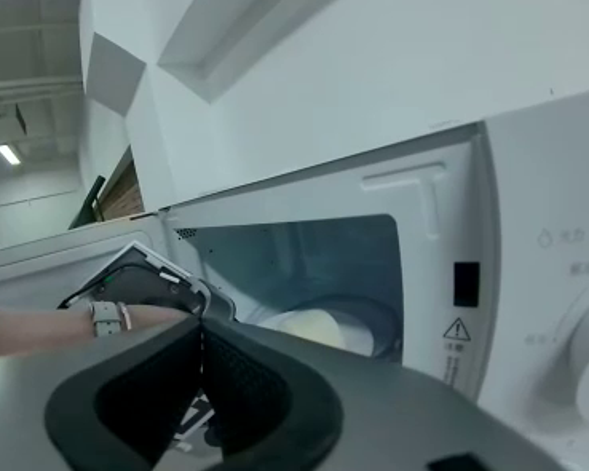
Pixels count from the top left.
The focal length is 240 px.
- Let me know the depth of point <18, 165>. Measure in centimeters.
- around 245.0 cm
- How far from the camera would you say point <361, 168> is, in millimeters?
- around 124 mm
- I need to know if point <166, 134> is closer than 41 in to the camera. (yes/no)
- yes
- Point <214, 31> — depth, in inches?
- around 19.6 in
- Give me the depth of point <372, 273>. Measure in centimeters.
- around 42.7 cm
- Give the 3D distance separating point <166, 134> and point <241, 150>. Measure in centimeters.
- around 22.5 cm
